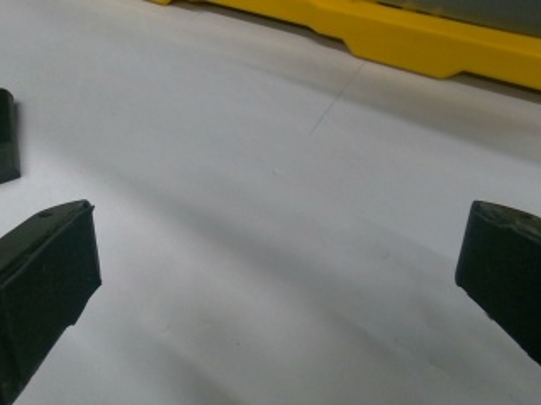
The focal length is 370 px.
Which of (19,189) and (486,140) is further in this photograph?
(486,140)

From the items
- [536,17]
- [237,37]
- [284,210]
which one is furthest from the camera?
[237,37]

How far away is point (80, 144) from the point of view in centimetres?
17.0

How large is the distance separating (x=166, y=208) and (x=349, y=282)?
76mm

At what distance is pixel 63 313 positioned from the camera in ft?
0.234

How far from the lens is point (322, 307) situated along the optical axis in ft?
0.407

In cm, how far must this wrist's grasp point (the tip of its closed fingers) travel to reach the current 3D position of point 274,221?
3.2

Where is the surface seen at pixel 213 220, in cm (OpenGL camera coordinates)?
(-2.3, -0.7, -14.4)

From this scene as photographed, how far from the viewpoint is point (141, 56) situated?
0.706ft

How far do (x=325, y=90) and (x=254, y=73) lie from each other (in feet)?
0.135

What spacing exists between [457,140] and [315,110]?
0.067m

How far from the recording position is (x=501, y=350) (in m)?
0.117

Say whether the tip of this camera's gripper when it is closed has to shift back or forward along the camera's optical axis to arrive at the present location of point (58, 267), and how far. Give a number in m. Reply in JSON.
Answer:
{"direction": "back", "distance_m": 0.043}

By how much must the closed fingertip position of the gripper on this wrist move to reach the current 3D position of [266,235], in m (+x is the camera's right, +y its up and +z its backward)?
(-0.003, -0.006, -0.028)

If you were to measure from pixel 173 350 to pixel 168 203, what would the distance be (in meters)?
0.059

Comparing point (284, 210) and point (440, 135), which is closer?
point (284, 210)

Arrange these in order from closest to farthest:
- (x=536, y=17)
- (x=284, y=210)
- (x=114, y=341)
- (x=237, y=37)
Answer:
(x=114, y=341), (x=284, y=210), (x=536, y=17), (x=237, y=37)

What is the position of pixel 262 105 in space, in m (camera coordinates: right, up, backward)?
(-0.004, 0.050, -0.188)

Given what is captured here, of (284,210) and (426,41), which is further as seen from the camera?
(426,41)

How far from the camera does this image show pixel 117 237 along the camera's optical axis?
0.139 metres

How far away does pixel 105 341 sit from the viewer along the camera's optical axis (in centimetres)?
11.5

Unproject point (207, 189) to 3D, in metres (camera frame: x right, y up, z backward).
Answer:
(-0.027, 0.005, -0.154)

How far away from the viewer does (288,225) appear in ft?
0.473

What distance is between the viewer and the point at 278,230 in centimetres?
14.2

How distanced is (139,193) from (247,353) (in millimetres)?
80

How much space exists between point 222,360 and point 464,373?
73mm

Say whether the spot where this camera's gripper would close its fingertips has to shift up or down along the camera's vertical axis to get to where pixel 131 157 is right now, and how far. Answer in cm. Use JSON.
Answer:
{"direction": "up", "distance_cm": 2.7}
